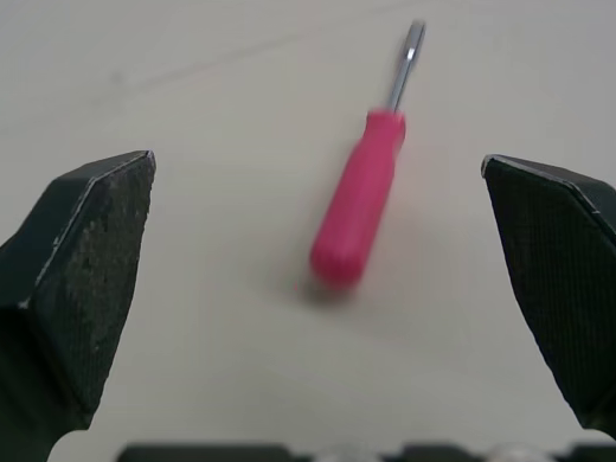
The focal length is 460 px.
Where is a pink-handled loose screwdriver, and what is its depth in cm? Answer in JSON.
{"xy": [361, 193], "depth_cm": 17.9}
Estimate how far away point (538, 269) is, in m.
0.078
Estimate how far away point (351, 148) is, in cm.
21.4
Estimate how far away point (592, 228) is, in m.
0.065
